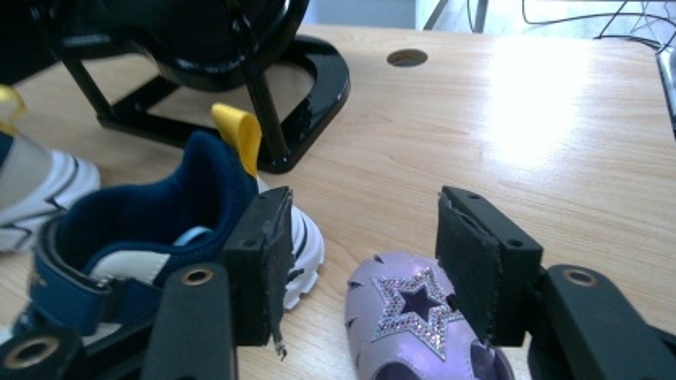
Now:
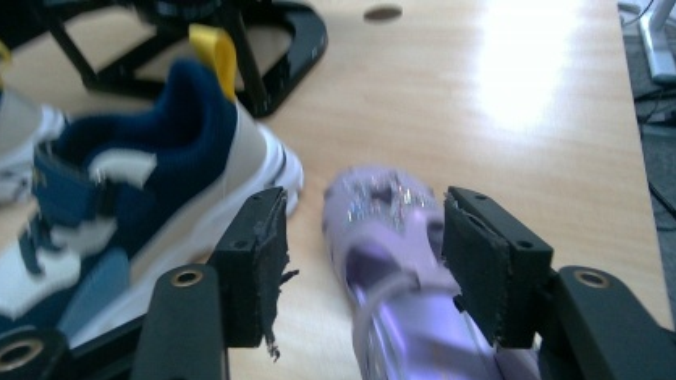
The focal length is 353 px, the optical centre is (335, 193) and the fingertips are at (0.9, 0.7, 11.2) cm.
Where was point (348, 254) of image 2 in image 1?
[378, 371]
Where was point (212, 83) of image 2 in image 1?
[233, 161]
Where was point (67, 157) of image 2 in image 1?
[70, 255]
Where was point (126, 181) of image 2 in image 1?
[135, 281]
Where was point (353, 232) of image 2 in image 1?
[383, 343]
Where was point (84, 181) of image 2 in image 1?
[88, 288]
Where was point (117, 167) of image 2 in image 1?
[125, 266]
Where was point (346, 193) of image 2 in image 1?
[375, 288]
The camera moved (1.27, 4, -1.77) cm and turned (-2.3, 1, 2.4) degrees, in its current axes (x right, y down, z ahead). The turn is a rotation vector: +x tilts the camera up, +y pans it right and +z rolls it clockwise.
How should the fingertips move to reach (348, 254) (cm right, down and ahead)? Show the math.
Same point in image 1: (378, 371)
Lens distortion: small
With the camera's turn undone = (378, 371) rotated by (2.3, -1, -2.4) degrees = (378, 351)
Parallax in y = 351 - 254 = 97 px
Pixels from centre = 351 - 193 = 158 px
Depth = (focal length * move down - pixels from centre * move ahead) / parallax = (353 * 4 - 158 * (-1.77)) / 97 = (1412 - (-279.66)) / 97 = 1691.66 / 97 = 17.4 cm
Right of the camera = (x - centre x) * depth / focal length = (348 - 335) * 17.4 / 353 = 0.6 cm
Down from the camera = (y - centre y) * depth / focal length = (254 - 193) * 17.4 / 353 = 3.0 cm
From the fingertips = (right, down, depth) - fingertips = (0.6, 3.0, 17.4) - (0.9, 0.7, 11.2) = (-0.3, 2.3, 6.2) cm
Would the fingertips close on that exact spot? no
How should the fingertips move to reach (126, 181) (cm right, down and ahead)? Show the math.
Same point in image 1: (135, 281)
Lens distortion: small
With the camera's turn undone = (135, 281) rotated by (2.3, -1, -2.4) degrees = (132, 275)
Parallax in y = 275 - 181 = 94 px
Pixels from centre = 275 - 193 = 82 px
Depth = (focal length * move down - pixels from centre * move ahead) / parallax = (353 * 4 - 82 * (-1.77)) / 94 = (1412 - (-145.14)) / 94 = 1557.14 / 94 = 16.6 cm
Right of the camera = (x - centre x) * depth / focal length = (126 - 335) * 16.6 / 353 = -9.8 cm
Down from the camera = (y - centre y) * depth / focal length = (181 - 193) * 16.6 / 353 = -0.6 cm
From the fingertips = (right, down, depth) - fingertips = (-9.8, -0.6, 16.6) - (0.9, 0.7, 11.2) = (-10.7, -1.3, 5.4) cm
Would the fingertips close on that exact spot? no
